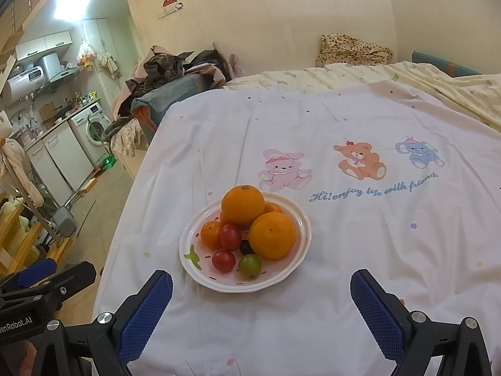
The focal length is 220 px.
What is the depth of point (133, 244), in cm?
33.0
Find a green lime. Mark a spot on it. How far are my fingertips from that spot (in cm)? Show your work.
Where the fingertips would meet: pixel (263, 269), depth ≈ 12.9 cm
Green lime: pixel (249, 265), depth ≈ 27.9 cm
Forward = object depth - fingertip depth = 27.9 - 12.9 = 15.0 cm
Right of the fingertips ≈ -1.7 cm
Down from the fingertips ≈ 3.7 cm
Straight-line distance = √(forward² + right² + down²) = √(15.0² + (-1.7)² + 3.7²) = 15.5 cm
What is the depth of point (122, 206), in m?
1.427
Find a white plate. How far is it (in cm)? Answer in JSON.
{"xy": [274, 270], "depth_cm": 28.6}
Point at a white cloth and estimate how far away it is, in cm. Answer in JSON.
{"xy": [278, 343], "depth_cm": 20.8}
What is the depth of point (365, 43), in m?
1.172
